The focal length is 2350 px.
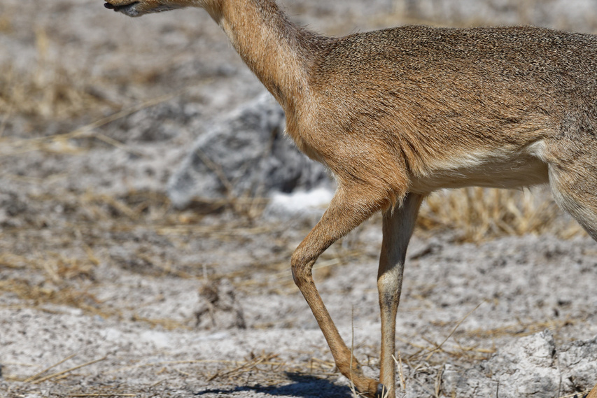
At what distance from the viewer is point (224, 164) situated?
1351 centimetres

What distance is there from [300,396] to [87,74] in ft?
25.9

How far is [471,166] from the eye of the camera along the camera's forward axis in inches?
330

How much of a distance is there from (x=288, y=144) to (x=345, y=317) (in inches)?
119

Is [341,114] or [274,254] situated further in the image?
[274,254]

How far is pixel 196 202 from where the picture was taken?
13.5 metres

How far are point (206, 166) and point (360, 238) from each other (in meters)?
1.16

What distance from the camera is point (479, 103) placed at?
830cm

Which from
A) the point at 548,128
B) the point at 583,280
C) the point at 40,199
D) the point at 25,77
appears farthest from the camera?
the point at 25,77

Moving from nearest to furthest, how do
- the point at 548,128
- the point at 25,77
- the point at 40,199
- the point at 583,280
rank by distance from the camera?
the point at 548,128, the point at 583,280, the point at 40,199, the point at 25,77

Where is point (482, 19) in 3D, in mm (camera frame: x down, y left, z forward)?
(-1379, -1416, 17998)

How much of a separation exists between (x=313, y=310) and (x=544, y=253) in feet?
12.5

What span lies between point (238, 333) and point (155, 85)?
260 inches

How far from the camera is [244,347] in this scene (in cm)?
1004

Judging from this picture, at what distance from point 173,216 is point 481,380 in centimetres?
510

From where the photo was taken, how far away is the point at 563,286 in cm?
1111

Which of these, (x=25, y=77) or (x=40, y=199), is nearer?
(x=40, y=199)

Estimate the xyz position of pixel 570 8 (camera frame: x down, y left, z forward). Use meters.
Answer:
(-1.50, -2.15, 18.43)

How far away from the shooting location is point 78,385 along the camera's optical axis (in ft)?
30.3

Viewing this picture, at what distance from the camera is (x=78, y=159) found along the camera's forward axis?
14.5 m

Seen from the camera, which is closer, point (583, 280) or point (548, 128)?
point (548, 128)

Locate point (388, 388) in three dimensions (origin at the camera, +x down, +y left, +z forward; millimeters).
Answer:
(675, -321, 8350)

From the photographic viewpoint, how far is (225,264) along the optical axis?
12254mm
